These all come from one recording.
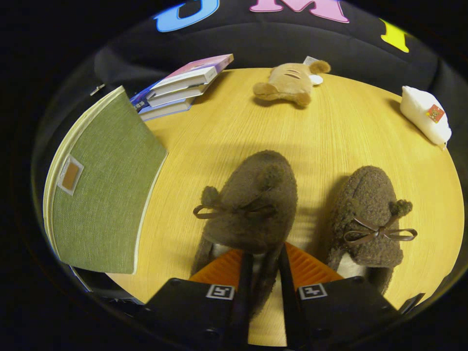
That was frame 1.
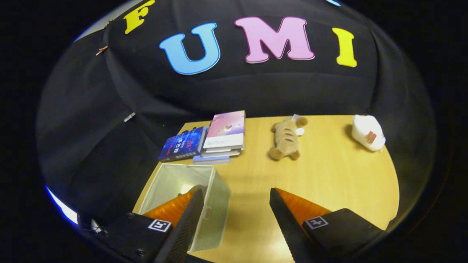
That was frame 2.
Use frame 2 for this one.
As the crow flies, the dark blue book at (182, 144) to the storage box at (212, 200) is 0.391 m.
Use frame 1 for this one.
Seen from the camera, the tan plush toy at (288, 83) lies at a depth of 0.254 m.
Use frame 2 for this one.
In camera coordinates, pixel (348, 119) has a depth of 0.524 m.
